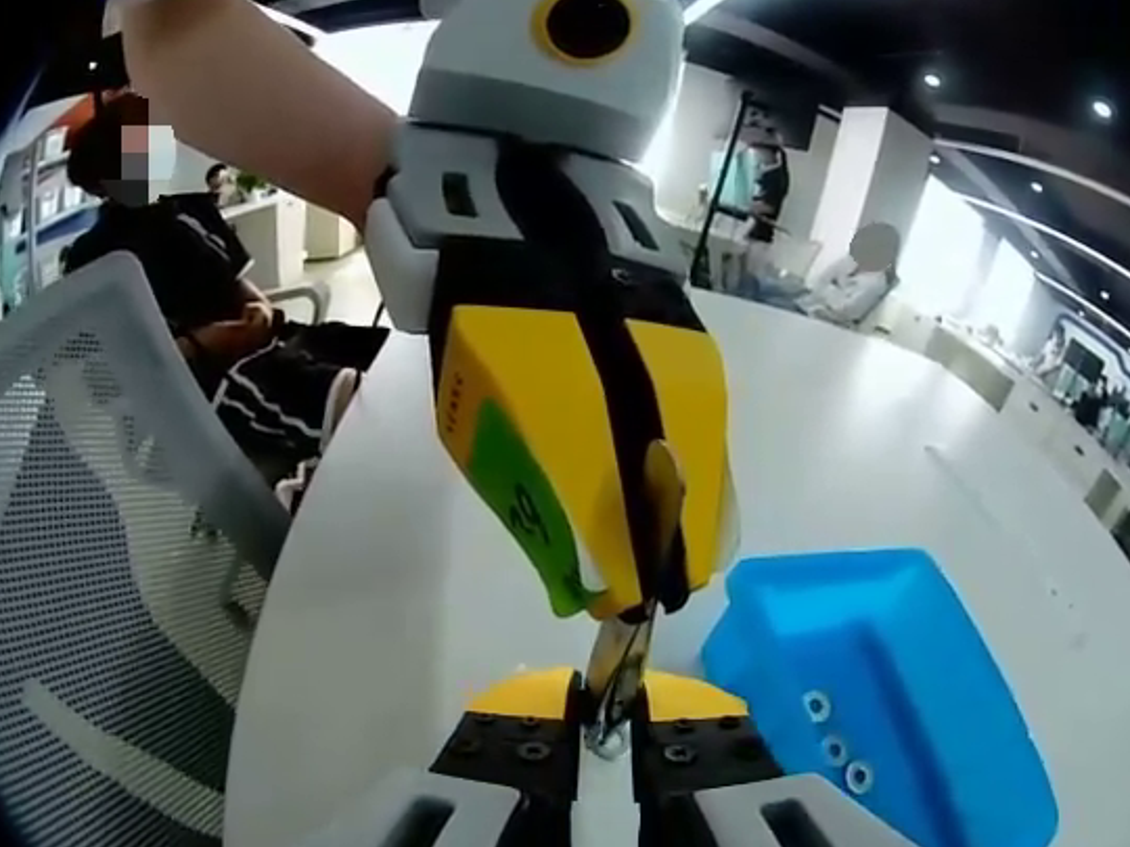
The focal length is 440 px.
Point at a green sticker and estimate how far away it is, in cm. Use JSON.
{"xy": [507, 473], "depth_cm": 6.5}
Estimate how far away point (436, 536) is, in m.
0.20
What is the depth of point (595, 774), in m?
0.13
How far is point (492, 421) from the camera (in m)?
0.06
